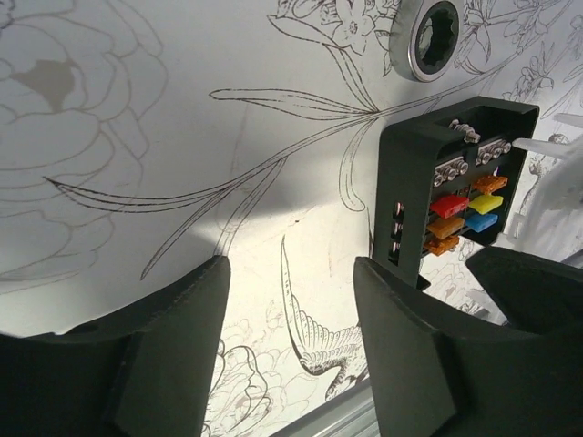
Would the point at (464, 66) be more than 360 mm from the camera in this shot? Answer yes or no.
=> no
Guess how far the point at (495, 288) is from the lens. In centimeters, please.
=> about 14.2 cm
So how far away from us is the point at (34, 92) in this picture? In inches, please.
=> about 3.7 in
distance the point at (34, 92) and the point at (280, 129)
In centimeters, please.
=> about 7.9 cm
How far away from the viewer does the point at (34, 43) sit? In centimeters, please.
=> about 8.9 cm
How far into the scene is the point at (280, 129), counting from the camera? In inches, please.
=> about 5.5 in
